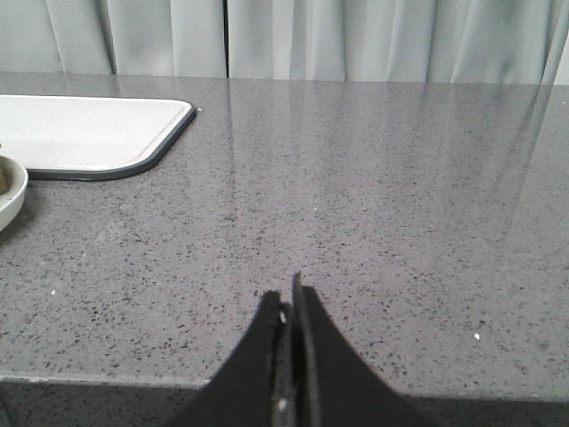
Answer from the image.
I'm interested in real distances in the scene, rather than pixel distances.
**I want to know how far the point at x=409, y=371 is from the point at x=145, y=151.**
roughly 0.308 m

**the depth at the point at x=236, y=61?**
roughly 0.737 m

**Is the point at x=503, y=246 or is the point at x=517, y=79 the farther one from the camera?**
the point at x=517, y=79

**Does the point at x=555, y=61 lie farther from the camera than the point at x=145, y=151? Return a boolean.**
true

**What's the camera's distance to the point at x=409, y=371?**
roughly 0.199 m

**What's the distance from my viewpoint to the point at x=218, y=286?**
roughly 0.250 m

